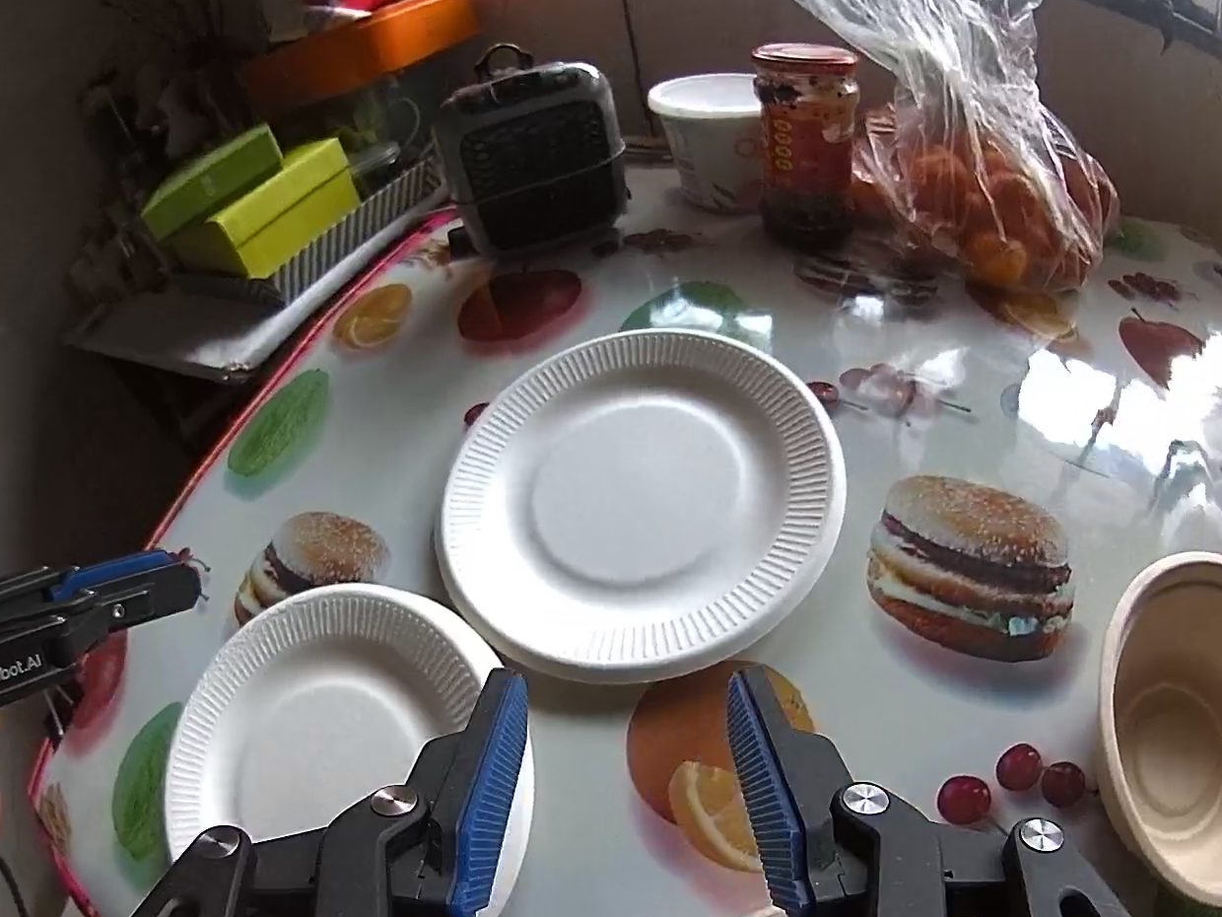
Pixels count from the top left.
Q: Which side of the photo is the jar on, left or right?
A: right
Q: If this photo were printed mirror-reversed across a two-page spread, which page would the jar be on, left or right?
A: left
